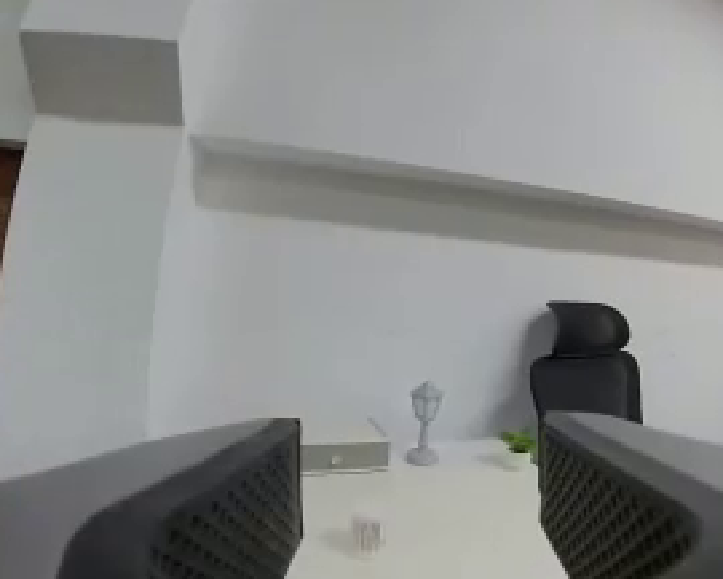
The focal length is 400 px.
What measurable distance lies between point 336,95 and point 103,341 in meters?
0.82

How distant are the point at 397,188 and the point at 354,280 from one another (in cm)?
29.9

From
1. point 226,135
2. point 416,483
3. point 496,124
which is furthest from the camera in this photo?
point 496,124

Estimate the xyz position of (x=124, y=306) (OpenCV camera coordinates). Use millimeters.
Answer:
(-533, 53, 877)

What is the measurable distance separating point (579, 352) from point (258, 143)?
107.9cm

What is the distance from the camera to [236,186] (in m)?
1.10

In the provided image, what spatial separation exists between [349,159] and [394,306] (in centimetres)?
43.3

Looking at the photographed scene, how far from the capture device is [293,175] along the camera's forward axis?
44.35 inches

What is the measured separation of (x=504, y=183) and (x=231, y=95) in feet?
2.57

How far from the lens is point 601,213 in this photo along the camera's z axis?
4.132 feet

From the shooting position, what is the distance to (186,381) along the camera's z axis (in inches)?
42.60

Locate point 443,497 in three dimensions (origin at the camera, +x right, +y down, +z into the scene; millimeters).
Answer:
(150, 414, 768)

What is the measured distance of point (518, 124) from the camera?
104.4cm

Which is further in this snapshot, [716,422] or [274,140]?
[716,422]

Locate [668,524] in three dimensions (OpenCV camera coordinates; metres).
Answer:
(0.055, 0.048, 0.061)

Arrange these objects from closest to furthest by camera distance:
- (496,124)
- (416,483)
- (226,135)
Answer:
(416,483) < (226,135) < (496,124)

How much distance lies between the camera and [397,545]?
0.60 meters

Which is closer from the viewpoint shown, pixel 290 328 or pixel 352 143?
pixel 352 143

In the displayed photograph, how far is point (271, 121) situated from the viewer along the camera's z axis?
951 mm

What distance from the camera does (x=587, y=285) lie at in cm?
124.6

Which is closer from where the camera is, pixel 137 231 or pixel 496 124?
pixel 137 231

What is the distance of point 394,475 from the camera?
86.9 cm

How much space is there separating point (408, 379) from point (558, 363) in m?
0.43
